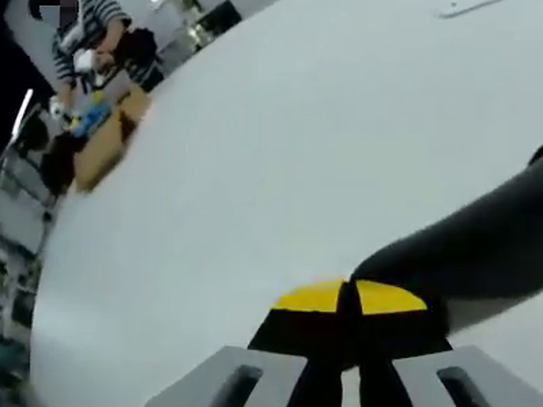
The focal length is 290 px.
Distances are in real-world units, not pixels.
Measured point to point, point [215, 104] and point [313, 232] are 38 centimeters apart.
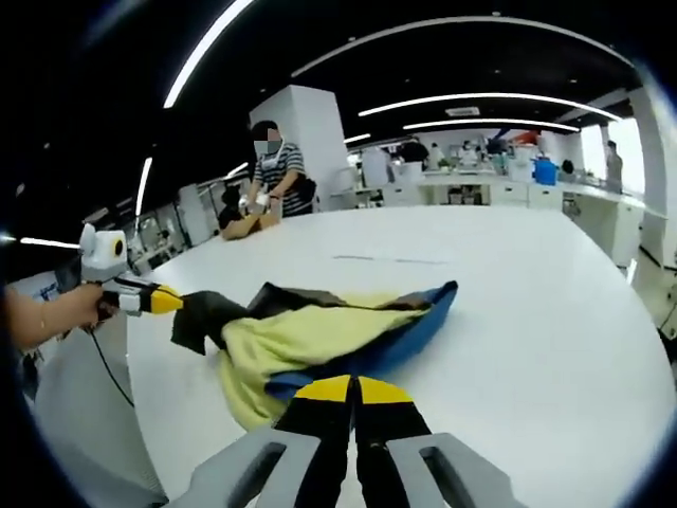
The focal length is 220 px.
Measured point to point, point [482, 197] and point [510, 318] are 480 centimeters apart.
